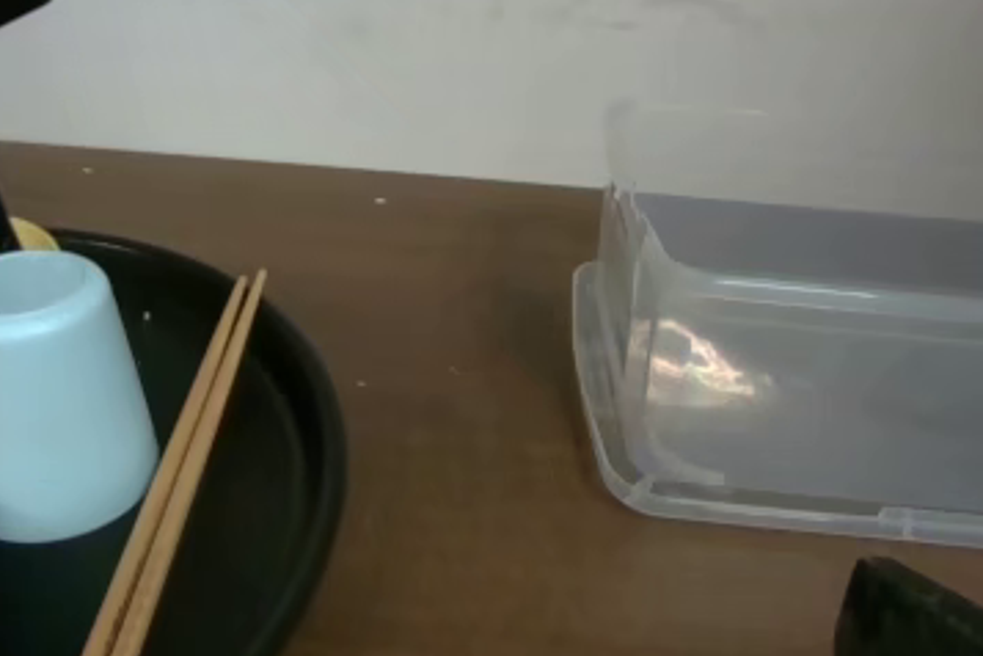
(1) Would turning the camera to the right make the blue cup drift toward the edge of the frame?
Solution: yes
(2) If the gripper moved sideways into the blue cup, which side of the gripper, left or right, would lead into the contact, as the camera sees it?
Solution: left
